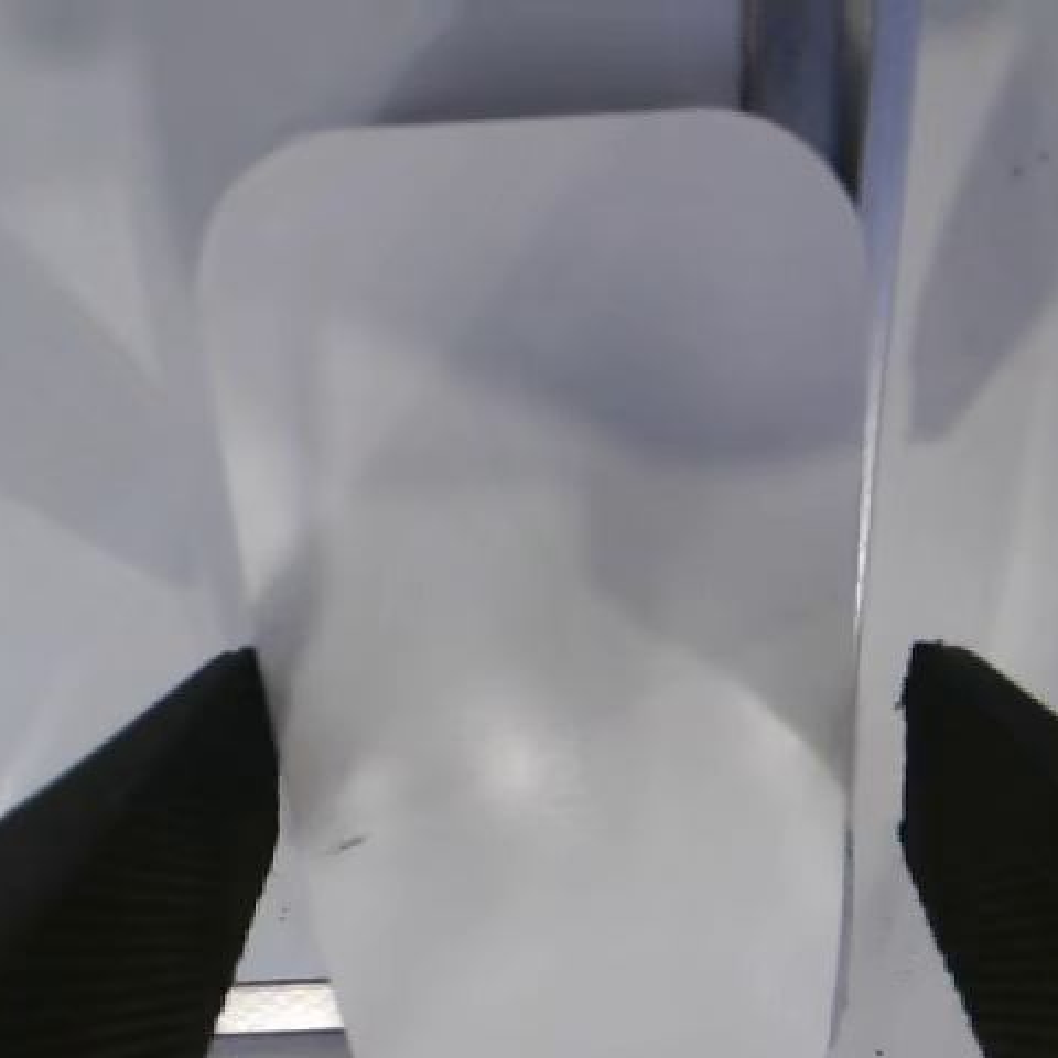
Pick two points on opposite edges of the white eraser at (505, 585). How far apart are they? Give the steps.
True span ≈ 6.3 cm
Edge pixels: (250, 585), (854, 585)
Span in the image = 854 - 250 = 604 px
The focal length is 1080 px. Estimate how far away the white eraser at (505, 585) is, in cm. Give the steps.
Distance = focal length × true span / span in the image = 1080 × 6.3 / 604 = 11.3 cm
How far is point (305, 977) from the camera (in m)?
0.176
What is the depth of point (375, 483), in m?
0.109
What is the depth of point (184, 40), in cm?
11.9
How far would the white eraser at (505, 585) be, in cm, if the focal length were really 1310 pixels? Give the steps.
Distance = focal length × true span / span in the image = 1310 × 6.3 / 604 = 13.7 cm
